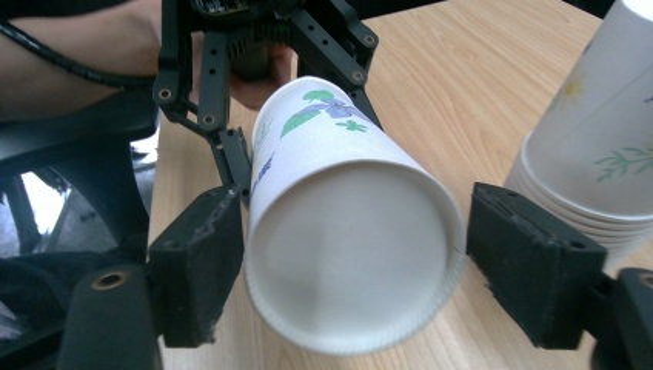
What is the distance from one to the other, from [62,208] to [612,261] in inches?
60.37

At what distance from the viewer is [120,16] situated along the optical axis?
0.241 m

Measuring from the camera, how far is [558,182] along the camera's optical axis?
159mm

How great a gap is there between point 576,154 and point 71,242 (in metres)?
1.385

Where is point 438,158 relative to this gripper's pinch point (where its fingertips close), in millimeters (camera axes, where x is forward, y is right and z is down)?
(209, 99, -32)

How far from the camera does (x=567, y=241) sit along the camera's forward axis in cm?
6.9

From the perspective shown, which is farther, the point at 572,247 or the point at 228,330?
the point at 228,330

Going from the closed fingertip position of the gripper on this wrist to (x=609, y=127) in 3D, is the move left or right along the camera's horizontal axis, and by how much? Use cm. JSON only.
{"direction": "right", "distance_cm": 10.3}

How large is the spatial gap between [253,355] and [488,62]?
41.5 centimetres

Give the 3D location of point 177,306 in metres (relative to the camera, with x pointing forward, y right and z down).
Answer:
(0.069, -0.031, 0.025)

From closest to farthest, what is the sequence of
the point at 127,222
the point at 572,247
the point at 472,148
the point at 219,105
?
1. the point at 572,247
2. the point at 219,105
3. the point at 472,148
4. the point at 127,222

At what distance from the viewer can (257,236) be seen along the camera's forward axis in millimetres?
82

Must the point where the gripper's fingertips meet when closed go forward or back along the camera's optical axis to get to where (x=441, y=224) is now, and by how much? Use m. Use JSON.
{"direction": "back", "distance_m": 0.025}

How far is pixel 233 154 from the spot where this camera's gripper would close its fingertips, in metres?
0.059

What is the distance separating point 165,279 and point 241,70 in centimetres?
16.2

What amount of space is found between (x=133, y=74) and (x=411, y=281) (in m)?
0.273

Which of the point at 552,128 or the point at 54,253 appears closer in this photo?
the point at 552,128

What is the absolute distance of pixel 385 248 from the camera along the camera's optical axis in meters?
0.090

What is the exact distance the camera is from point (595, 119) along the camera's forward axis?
13.5cm

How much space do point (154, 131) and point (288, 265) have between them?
0.403 meters

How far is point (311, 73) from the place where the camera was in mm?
182

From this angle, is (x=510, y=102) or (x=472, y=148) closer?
(x=472, y=148)

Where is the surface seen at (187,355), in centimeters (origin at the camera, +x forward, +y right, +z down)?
(22.9, -9.6, 11.8)

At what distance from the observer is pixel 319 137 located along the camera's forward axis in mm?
91

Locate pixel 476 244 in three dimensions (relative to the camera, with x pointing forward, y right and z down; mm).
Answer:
(94, 42, 17)

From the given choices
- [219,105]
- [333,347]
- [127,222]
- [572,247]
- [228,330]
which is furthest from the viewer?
[127,222]

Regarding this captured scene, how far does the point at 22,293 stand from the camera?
302 millimetres
